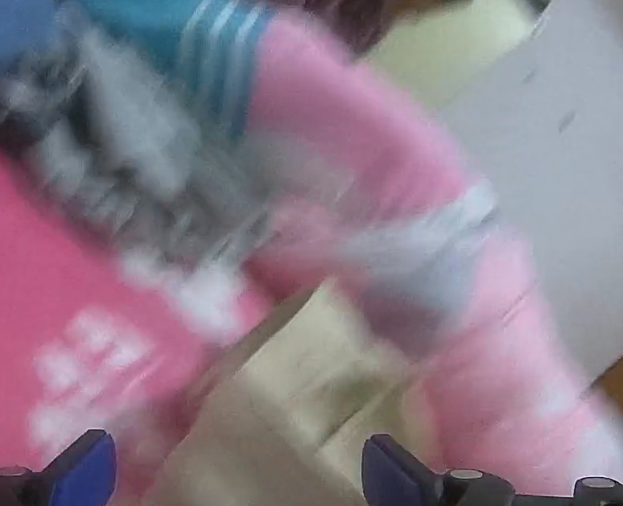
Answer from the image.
- Report the point-to-point distance between the point at pixel x=366, y=153 and the spot at pixel x=554, y=55. A rough figure will do.
- About 2.4 m, straight-line.
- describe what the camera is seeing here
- A motion-blurred view of a gripper over a tan paper-like bag, with pink, grey and teal striped fabrics heaped around it and a pale surface at the right.
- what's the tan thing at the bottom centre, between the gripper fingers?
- looks like a brown paper bag
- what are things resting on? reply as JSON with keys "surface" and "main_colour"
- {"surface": "soft fabric, like bedding or clothes", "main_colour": "pink"}
